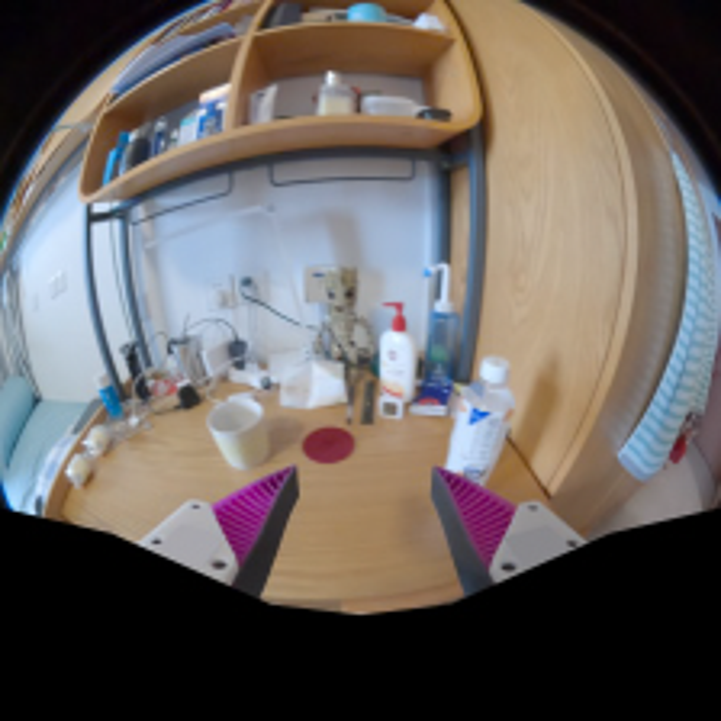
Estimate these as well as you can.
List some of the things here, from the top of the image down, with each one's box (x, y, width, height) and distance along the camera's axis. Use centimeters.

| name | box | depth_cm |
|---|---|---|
| small blue bottle | [425, 264, 35, 122] | 54.5 |
| beige figurine | [315, 267, 58, 97] | 58.6 |
| white lotion pump bottle | [380, 303, 38, 99] | 50.2 |
| white power adapter | [200, 341, 32, 36] | 59.3 |
| clear plastic bottle | [444, 357, 71, 129] | 26.0 |
| white tissue pack | [280, 357, 68, 52] | 53.6 |
| small white square device | [377, 393, 29, 25] | 50.7 |
| white mug | [206, 399, 64, 71] | 41.9 |
| red round coaster | [303, 428, 51, 36] | 44.5 |

